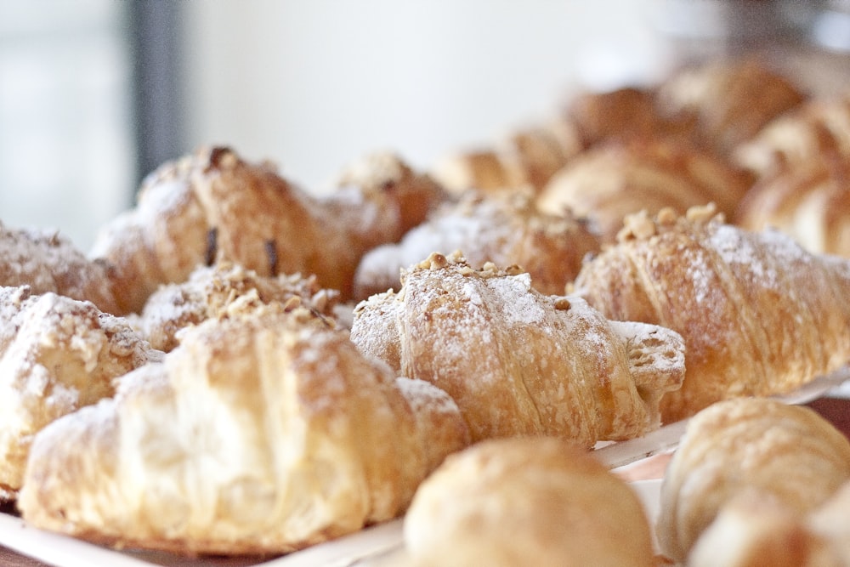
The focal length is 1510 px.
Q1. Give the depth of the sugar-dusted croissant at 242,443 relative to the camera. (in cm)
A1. 43.8 centimetres

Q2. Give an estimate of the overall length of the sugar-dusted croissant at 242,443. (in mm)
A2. 130 millimetres

